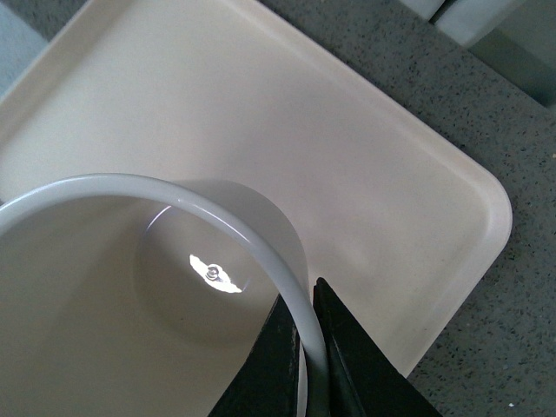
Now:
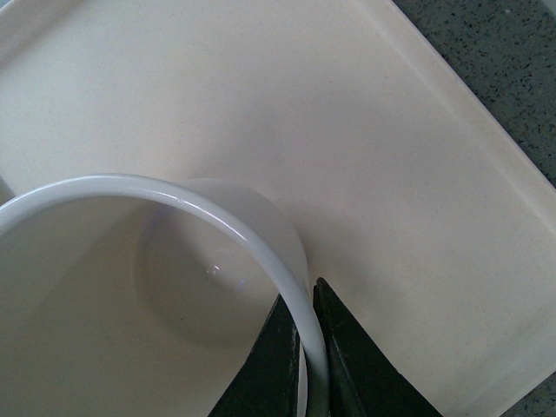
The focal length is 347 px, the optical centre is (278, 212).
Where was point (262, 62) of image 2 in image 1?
[213, 93]
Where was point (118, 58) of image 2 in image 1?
[102, 112]
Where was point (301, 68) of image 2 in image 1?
[243, 92]
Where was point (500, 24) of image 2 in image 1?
[384, 32]
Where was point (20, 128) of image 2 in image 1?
[35, 179]
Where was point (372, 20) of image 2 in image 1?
[288, 47]
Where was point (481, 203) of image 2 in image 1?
[400, 165]
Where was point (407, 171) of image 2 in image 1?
[338, 152]
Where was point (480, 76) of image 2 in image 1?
[378, 71]
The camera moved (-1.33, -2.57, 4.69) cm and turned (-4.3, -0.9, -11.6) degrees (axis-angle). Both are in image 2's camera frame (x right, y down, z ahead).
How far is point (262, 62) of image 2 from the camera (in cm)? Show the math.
In image 1: (213, 93)
Lens distortion: small
Without the rotation = (213, 93) rotated by (4.3, 0.9, 11.6) degrees = (245, 53)
Disparity in x = 245 - 262 = -17 px
Pixels from centre = 245 - 278 = -33 px
Depth = (focal length * move right - pixels from centre * move ahead) / disparity = (347 * (-1.33) - (-33) * 4.69) / (-17) = (-461.51 - (-154.77)) / (-17) = -306.74 / (-17) = 18.0 cm
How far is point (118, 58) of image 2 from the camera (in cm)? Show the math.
In image 1: (102, 112)
Lens distortion: small
Without the rotation = (102, 112) rotated by (4.3, 0.9, 11.6) degrees = (131, 50)
Disparity in x = 131 - 118 = 13 px
Pixels from centre = 131 - 278 = -147 px
Depth = (focal length * move right - pixels from centre * move ahead) / disparity = (347 * (-1.33) - (-147) * 4.69) / 13 = (-461.51 - (-689.43)) / 13 = 227.92 / 13 = 17.5 cm
